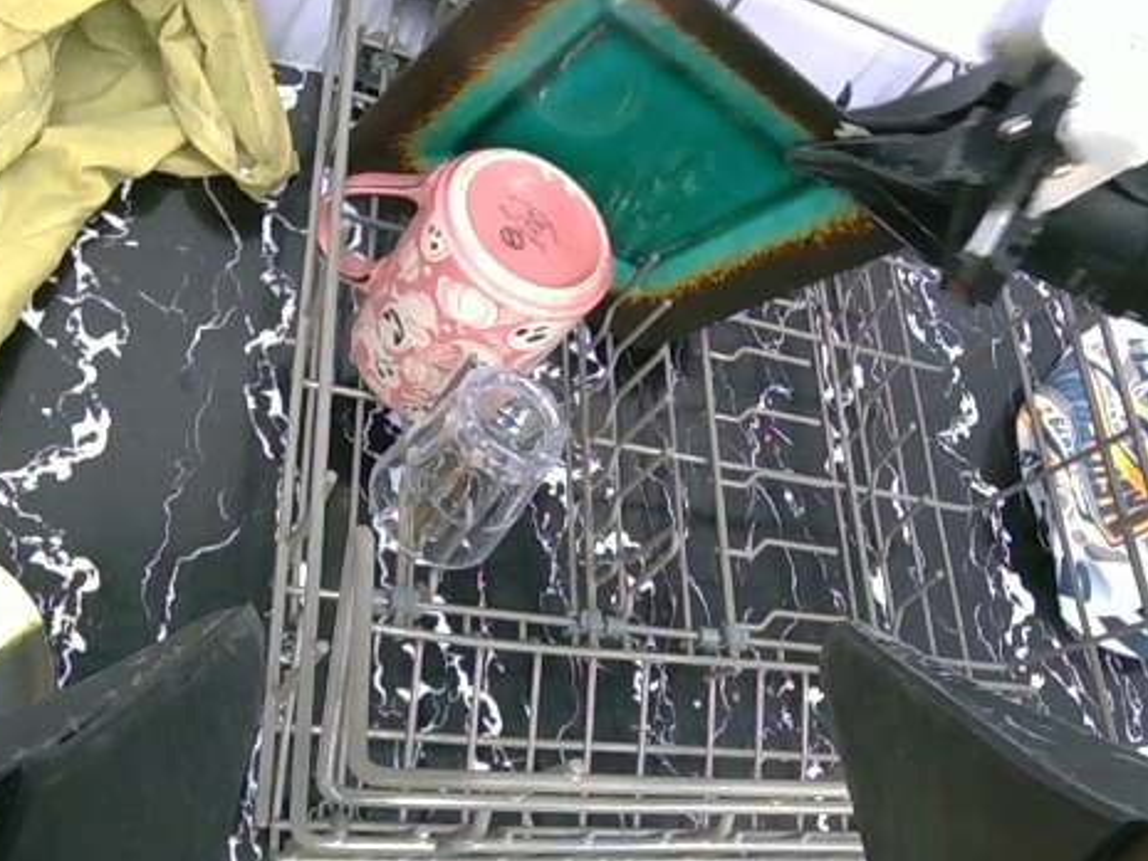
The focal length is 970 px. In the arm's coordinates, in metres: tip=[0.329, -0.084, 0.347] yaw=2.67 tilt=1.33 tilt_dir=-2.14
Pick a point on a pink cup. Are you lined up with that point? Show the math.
Pink cup: at (498, 265)
Going straight down, the gripper lands at: (263, 852)
Error right in the picture ≈ 0.043 m
Error up in the picture ≈ 0.217 m
Picture right, in the arm's axes = (cos(yaw), sin(yaw)) = (cos(2.67), sin(2.67)) = (-0.891, 0.454)
Picture up, in the arm's axes = (-sin(yaw), cos(yaw)) = (-0.454, -0.891)
Move = error right · picture right + error up · picture up = 0.043 · (-0.891, 0.454) + 0.217 · (-0.454, -0.891) = (-0.137, -0.174) m
Target = tip + move = (0.329, -0.084) + (-0.137, -0.174) = (0.192, -0.258) m
Distance to move = √((-0.137)² + (-0.174)²) = 0.221 m
Lined up (within 0.02 m)? 0.221 ≥ 0.02, so no
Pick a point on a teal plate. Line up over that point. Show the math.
Teal plate: at (592, 60)
Going straight down, the gripper lands at: (263, 852)
Error right in the picture ≈ 0.056 m
Error up in the picture ≈ 0.274 m
Picture right, in the arm's axes = (cos(yaw), sin(yaw)) = (cos(2.67), sin(2.67)) = (-0.891, 0.454)
Picture up, in the arm's axes = (-sin(yaw), cos(yaw)) = (-0.454, -0.891)
Move = error right · picture right + error up · picture up = 0.056 · (-0.891, 0.454) + 0.274 · (-0.454, -0.891) = (-0.174, -0.219) m
Target = tip + move = (0.329, -0.084) + (-0.174, -0.219) = (0.155, -0.303) m
Distance to move = √((-0.174)² + (-0.219)²) = 0.280 m
Lined up already (within 0.02 m)? 0.280 ≥ 0.02, so no
